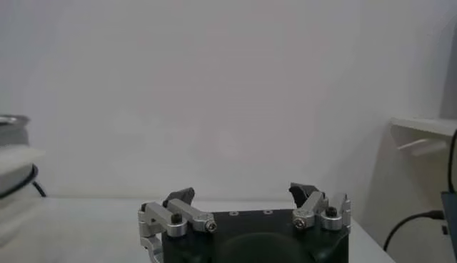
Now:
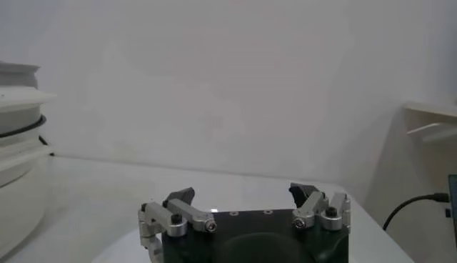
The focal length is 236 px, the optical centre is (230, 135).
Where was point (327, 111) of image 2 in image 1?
[318, 132]
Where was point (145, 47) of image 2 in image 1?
[134, 82]
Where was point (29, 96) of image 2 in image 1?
[21, 157]
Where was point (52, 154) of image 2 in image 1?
[44, 195]
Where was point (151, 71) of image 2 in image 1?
[142, 105]
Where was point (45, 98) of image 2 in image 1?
[37, 156]
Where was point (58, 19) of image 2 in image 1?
[46, 60]
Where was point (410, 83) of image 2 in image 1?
[394, 100]
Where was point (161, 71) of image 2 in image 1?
[151, 105]
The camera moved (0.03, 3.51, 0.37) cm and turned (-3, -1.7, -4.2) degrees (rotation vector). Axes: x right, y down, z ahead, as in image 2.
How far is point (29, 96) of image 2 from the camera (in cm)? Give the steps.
In image 1: (21, 157)
Lens distortion: small
Corrected for the turn = (21, 157) rotated by (3, 1.7, 4.2) degrees = (33, 130)
Shift in y = 130 - 96 = 34 px
Pixels from centre = 130 - 135 = -5 px
Depth = (focal length * move down - pixels from centre * move ahead) / shift = (236 * 3.51 - (-5) * 0.37) / 34 = (828.36 - (-1.85)) / 34 = 830.21 / 34 = 24.4 cm
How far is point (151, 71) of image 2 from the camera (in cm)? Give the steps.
In image 1: (142, 105)
Lens distortion: small
Corrected for the turn = (142, 105) rotated by (3, 1.7, 4.2) degrees = (152, 87)
Shift in y = 87 - 71 = 16 px
Pixels from centre = 87 - 135 = -48 px
Depth = (focal length * move down - pixels from centre * move ahead) / shift = (236 * 3.51 - (-48) * 0.37) / 16 = (828.36 - (-17.76)) / 16 = 846.12 / 16 = 52.9 cm
